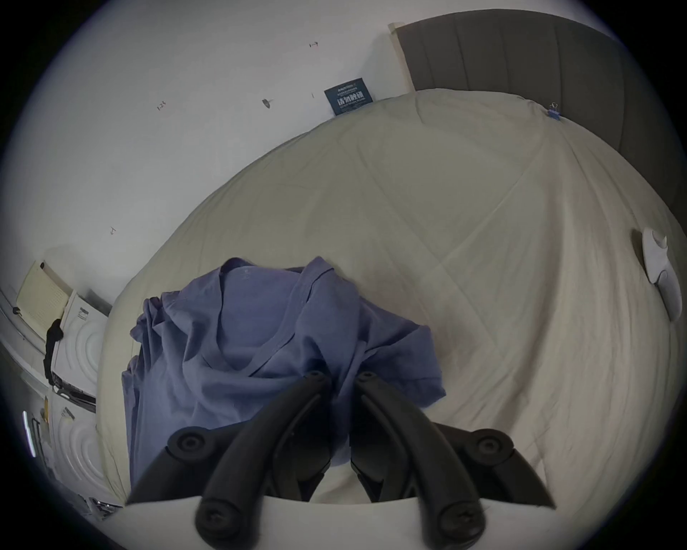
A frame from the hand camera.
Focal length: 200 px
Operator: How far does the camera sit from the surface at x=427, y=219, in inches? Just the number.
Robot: 7.3
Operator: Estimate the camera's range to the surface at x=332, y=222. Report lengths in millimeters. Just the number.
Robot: 234
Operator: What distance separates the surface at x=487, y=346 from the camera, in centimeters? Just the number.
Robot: 11.2
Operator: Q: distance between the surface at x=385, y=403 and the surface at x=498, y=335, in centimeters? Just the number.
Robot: 10.3
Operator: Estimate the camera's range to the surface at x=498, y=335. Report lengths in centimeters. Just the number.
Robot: 11.1
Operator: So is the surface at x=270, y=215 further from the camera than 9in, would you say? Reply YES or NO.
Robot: YES
